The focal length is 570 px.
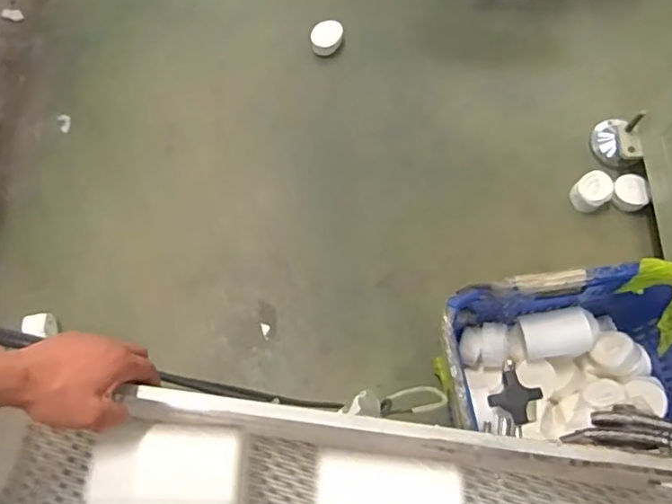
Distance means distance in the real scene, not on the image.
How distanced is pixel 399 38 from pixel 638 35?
71.6 centimetres

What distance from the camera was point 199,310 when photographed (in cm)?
146.8

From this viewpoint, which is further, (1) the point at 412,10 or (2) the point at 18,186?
(1) the point at 412,10

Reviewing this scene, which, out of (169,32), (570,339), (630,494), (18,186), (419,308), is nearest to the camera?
(630,494)

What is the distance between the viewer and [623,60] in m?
1.663

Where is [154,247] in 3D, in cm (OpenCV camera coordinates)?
(-49.2, -1.2, 154.6)

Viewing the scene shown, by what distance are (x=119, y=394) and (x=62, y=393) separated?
0.052 m

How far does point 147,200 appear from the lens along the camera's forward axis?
5.254 feet

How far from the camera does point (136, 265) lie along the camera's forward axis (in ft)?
4.979

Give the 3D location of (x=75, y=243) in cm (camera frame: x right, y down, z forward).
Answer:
(-69.3, -2.2, 152.7)

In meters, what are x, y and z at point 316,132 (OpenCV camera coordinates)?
(-0.057, -0.355, 1.687)

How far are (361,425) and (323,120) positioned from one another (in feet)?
4.339

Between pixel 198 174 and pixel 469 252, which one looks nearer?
pixel 469 252

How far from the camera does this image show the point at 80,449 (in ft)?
1.942

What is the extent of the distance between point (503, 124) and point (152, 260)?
104.1cm

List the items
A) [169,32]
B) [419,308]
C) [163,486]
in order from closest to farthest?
[163,486]
[419,308]
[169,32]

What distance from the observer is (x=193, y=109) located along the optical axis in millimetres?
1719

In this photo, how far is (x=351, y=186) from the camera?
1606 mm

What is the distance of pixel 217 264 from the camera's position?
5.020 ft

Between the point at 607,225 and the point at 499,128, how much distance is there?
0.396 metres

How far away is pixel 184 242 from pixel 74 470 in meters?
1.016

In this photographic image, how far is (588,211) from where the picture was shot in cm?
152.7

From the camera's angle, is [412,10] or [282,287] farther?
[412,10]
